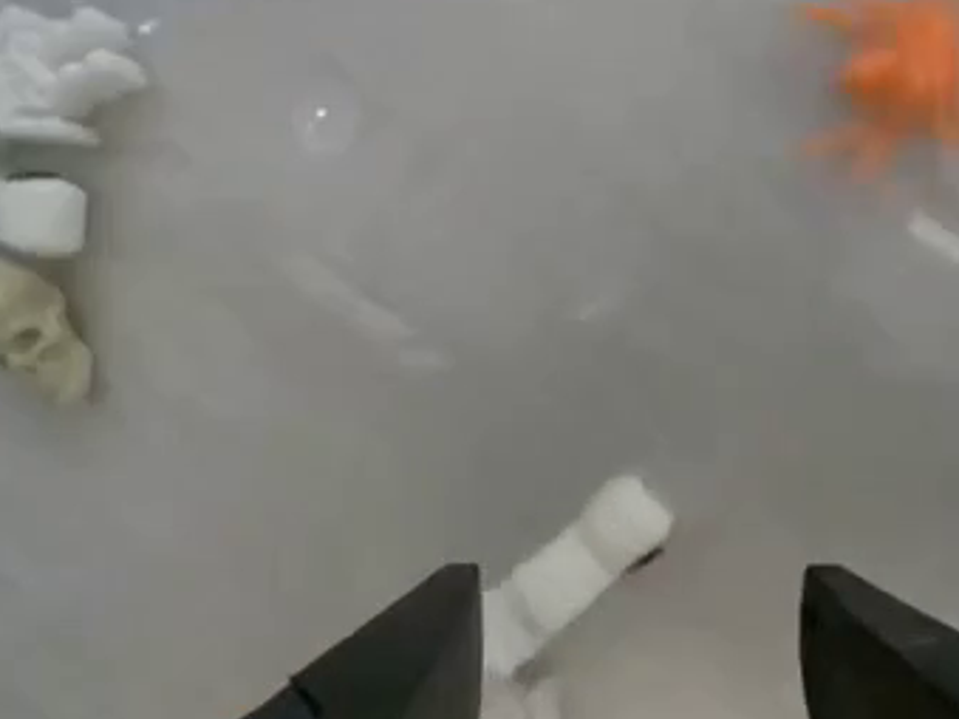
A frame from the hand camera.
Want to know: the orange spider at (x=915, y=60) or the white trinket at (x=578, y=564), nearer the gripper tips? the white trinket
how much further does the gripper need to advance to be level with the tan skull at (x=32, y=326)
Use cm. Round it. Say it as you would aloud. five centimetres
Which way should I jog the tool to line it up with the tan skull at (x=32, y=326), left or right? left
